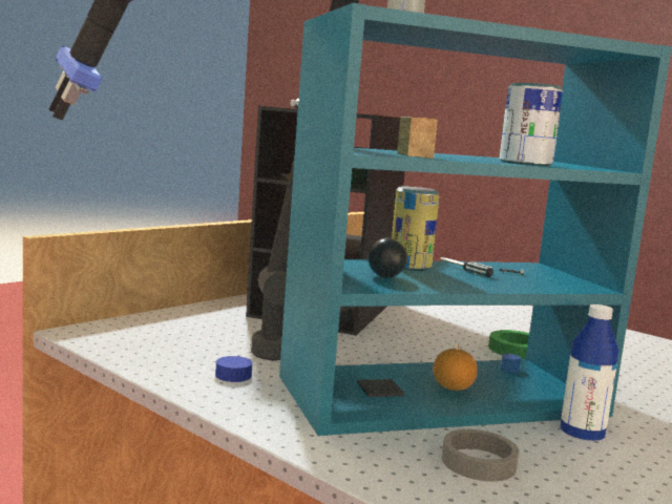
Question: I want to know how far the block at <417, 137> is from the tile at <380, 387>. [centimeters]
Answer: ~37.5 cm

Question: Quick sanity check: the tile at <380, 387> more than 80 cm out from the camera?
Answer: yep

Question: If you measured from the camera, would the cylinder at <510, 362> or the block at <417, 137> be closer?
Answer: the block

Question: how far behind the ball at <387, 257>, depth-wise, is pixel <395, 342> (centimeters)?
Answer: ~36.9 cm

Question: Which one is more distant from the lens: pixel <255, 251> or pixel <564, 159>?
Answer: pixel <255, 251>

Question: Kindly provide the distance between the cylinder at <510, 362> and the ball at <387, 257>. [centimeters]
Answer: ~34.7 cm

